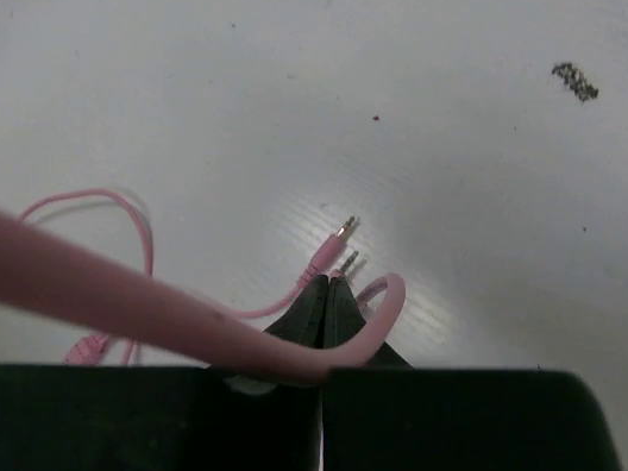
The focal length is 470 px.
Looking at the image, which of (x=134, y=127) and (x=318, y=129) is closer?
(x=318, y=129)

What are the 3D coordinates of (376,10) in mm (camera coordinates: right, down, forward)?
(42, -150, 305)

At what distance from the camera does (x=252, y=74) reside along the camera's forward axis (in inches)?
12.87

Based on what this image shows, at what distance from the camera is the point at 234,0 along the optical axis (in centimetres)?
36.0

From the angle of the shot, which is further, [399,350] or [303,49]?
[303,49]

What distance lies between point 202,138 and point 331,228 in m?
0.122

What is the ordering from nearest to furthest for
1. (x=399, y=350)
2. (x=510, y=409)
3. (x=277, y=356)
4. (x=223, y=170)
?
1. (x=510, y=409)
2. (x=277, y=356)
3. (x=399, y=350)
4. (x=223, y=170)

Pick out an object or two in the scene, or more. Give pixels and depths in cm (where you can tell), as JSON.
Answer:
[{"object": "thin pink cable", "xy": [100, 290]}, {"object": "plug", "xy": [345, 232], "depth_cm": 26.0}]

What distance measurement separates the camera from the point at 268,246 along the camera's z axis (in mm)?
277

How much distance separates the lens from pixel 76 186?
357 millimetres

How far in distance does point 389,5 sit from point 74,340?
0.982ft

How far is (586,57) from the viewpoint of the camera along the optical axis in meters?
0.239

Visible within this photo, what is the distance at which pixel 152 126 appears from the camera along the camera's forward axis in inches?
13.68

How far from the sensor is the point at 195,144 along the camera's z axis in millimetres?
325

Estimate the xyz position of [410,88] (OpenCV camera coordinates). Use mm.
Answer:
(58, -88, 275)

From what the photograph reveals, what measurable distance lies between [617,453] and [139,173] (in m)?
0.320

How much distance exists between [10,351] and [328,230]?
236mm

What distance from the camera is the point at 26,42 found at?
0.450 metres
